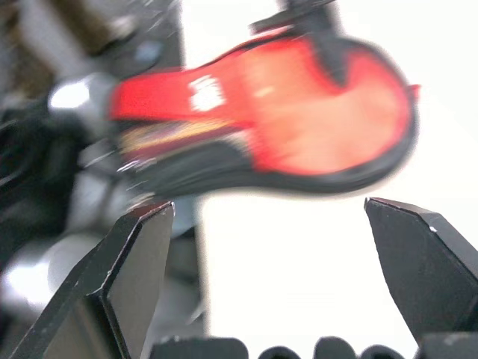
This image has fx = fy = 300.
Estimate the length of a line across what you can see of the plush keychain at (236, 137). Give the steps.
True size ≈ 27.2 cm
Edge pixels: (141, 185), (390, 62)
Size in the image = √((390 - 141)² + (185 - 62)²) = 278 px
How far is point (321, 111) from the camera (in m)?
0.267
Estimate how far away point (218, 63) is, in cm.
28.1
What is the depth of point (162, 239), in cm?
9.3
